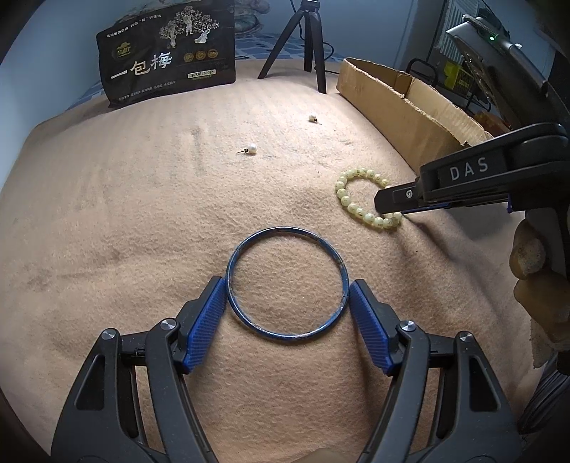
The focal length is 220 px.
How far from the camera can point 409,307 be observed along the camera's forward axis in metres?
0.118

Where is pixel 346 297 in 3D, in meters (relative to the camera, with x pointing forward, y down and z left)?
(0.117, 0.042, -0.035)

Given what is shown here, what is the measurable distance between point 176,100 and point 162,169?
0.168m

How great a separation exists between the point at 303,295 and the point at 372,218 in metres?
0.076

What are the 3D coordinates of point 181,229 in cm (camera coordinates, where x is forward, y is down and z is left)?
(13.5, 0.4, 6.9)

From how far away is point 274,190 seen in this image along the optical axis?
16.3 cm

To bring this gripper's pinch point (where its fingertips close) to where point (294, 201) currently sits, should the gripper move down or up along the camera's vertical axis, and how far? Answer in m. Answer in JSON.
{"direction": "up", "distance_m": 0.052}

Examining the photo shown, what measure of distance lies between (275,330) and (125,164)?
7.93 inches

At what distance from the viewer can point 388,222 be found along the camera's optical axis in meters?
0.151

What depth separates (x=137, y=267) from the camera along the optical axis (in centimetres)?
11.5

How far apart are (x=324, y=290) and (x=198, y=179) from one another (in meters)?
0.126

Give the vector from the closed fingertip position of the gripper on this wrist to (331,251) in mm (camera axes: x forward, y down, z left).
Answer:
(5, -18, -29)

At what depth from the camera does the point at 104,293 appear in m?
0.101

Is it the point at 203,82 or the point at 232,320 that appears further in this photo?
the point at 203,82

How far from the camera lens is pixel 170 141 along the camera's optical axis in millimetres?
193

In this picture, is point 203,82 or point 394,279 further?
point 203,82

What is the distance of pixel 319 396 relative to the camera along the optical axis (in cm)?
8.6

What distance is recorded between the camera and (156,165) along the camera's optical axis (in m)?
0.170

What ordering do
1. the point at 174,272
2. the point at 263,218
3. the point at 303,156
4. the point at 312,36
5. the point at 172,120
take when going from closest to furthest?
the point at 174,272
the point at 263,218
the point at 303,156
the point at 172,120
the point at 312,36

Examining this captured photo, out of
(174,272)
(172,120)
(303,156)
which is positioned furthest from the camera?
(172,120)

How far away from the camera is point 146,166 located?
0.554 ft

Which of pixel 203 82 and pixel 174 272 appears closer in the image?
pixel 174 272

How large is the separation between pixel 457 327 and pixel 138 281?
0.219 m

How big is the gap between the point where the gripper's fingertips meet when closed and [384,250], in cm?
7.1

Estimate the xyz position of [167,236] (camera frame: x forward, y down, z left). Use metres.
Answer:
(0.131, 0.008, 0.078)

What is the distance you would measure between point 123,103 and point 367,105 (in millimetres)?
390

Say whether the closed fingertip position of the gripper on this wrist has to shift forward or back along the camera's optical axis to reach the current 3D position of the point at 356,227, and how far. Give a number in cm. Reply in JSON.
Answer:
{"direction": "forward", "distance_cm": 1.9}
